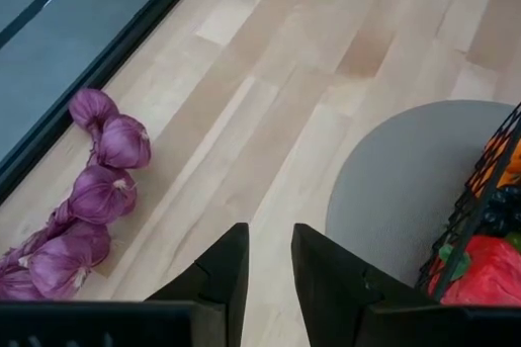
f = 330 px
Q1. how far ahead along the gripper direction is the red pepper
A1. 4.4 inches

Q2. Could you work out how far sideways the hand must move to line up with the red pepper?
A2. 7.4 inches right

